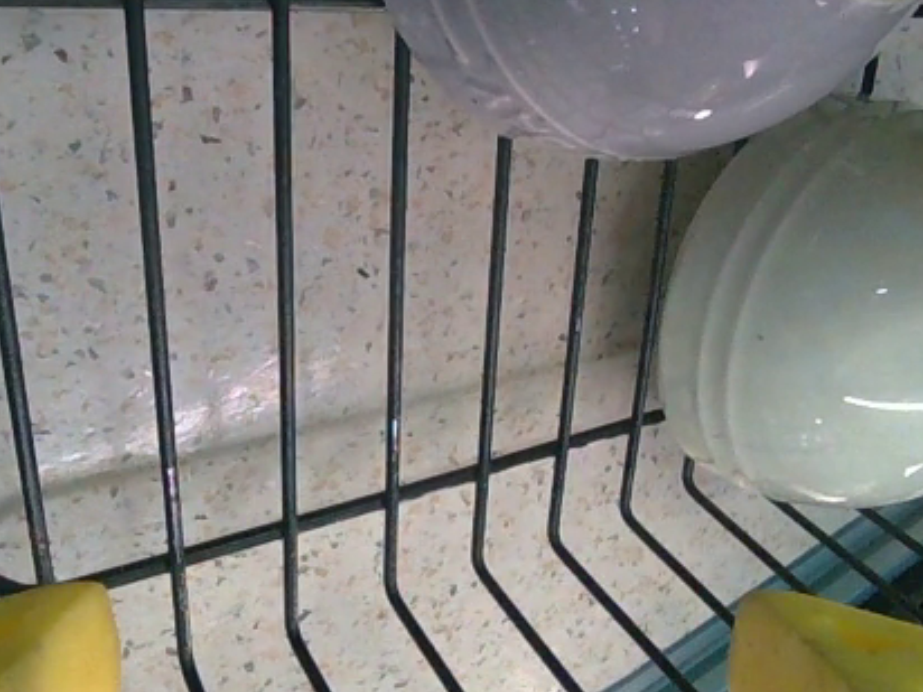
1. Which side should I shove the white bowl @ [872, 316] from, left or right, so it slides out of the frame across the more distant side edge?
right
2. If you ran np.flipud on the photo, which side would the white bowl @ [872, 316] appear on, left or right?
right
